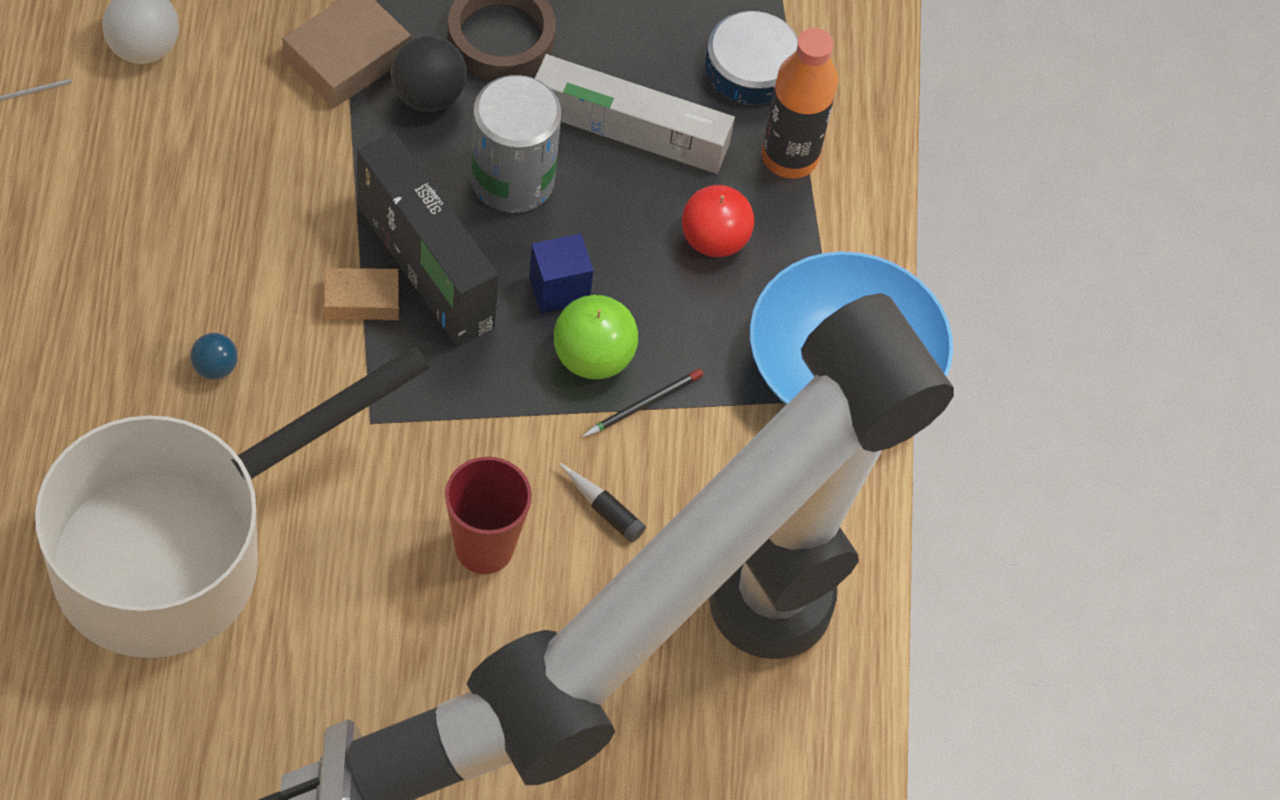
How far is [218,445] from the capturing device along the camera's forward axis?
2.240 meters

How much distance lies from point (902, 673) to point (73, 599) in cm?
66.3

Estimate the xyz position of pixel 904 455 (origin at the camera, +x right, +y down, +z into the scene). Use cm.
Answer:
(22.4, 4.7, 238.7)

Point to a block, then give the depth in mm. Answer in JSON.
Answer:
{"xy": [560, 272], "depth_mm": 2383}

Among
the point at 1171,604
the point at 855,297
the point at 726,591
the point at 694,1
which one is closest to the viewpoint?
the point at 726,591

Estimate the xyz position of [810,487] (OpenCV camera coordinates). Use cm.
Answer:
(12.1, 6.2, 200.9)

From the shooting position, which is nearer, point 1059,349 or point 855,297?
point 855,297

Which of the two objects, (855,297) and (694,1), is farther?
(694,1)

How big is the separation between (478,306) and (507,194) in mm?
130

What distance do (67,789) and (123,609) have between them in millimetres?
151

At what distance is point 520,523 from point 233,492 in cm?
24.3

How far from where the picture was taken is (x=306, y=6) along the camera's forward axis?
2.564m

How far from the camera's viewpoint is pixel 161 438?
89.20 inches

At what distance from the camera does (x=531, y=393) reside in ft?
7.828

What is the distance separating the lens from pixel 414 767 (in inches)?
80.42

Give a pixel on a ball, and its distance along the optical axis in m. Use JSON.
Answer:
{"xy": [140, 29], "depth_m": 2.466}

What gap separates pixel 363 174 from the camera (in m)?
2.402

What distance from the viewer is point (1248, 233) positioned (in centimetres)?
325.4

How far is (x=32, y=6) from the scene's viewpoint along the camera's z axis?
99.98 inches
